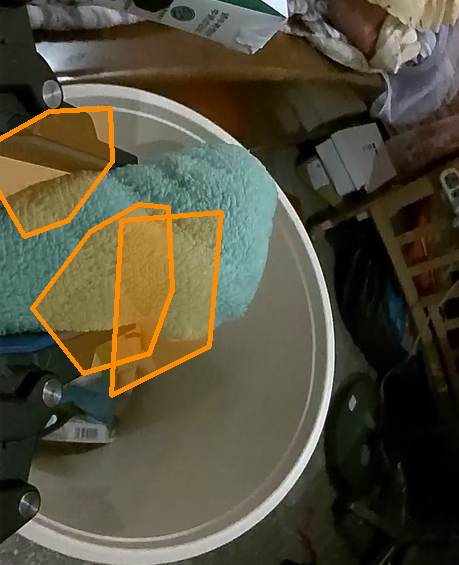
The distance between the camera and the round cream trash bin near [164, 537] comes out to 16.2 cm.
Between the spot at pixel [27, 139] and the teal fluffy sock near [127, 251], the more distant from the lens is the teal fluffy sock near [127, 251].
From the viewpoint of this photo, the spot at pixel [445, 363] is 95.5 cm away.
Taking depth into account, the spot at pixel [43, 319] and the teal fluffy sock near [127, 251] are 2.8 cm apart.
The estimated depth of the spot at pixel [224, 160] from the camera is 11.6 cm.
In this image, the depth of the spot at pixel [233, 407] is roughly 29.6 cm.
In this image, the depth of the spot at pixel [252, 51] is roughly 16.4 cm.
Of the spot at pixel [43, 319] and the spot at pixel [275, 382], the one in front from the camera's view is the spot at pixel [43, 319].
